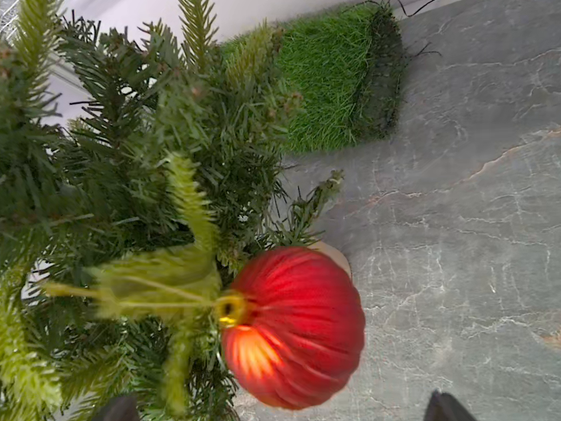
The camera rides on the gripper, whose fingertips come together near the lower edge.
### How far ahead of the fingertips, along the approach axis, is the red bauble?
36mm

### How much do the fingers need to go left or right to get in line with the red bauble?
Right by 4mm

